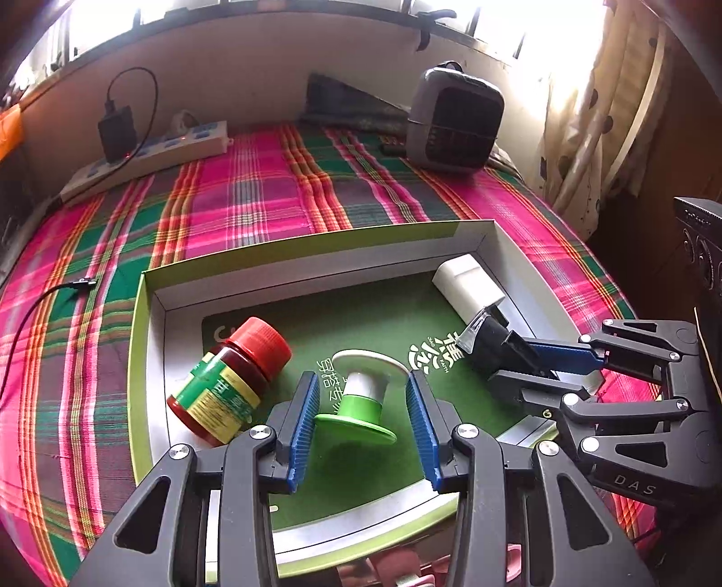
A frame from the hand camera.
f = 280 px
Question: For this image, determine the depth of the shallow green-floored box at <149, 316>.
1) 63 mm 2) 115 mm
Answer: 2

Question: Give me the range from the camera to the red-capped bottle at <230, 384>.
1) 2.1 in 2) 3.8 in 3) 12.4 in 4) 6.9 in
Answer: 2

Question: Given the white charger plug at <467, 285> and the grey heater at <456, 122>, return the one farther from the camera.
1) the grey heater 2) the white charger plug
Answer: 1

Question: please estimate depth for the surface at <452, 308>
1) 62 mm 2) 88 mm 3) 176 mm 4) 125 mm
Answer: 3

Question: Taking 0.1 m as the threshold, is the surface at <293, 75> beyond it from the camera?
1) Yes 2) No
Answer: 1

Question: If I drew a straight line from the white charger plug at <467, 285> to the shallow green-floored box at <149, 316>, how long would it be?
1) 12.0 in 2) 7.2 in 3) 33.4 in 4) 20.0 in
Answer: 2

